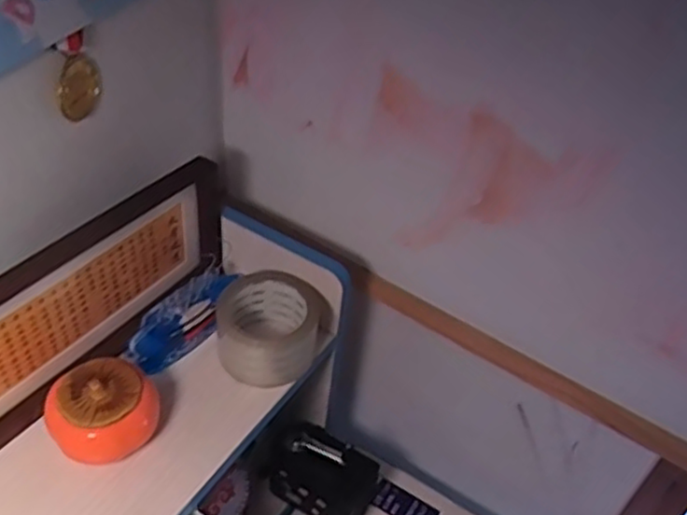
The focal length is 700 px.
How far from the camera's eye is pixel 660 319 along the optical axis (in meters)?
0.602

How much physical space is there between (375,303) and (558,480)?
0.968ft

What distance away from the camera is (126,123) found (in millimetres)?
639

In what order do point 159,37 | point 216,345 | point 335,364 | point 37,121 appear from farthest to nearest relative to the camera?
point 335,364 > point 216,345 > point 159,37 > point 37,121

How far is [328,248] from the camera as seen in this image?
2.578 ft

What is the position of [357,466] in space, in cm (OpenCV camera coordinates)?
(1.6, 23.4, 78.6)

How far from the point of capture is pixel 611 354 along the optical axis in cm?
64.2

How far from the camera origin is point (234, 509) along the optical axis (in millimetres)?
740

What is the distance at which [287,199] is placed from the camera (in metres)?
0.768

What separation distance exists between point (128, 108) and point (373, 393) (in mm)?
470

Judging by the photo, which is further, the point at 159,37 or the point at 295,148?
the point at 295,148

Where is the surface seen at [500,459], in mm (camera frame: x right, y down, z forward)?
(189, 243, 846)

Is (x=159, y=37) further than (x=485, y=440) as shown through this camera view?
No

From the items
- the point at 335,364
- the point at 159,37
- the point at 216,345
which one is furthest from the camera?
the point at 335,364

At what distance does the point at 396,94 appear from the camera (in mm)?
613

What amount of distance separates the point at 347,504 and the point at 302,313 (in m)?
0.239

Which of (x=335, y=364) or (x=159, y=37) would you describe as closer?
(x=159, y=37)

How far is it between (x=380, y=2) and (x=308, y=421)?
483mm

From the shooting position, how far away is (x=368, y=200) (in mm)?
697

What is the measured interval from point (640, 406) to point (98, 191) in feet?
1.776

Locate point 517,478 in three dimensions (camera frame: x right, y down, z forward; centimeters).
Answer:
(21.0, 26.6, 84.8)

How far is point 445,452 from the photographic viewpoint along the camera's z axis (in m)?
0.895

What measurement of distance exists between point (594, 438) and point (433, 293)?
8.94 inches
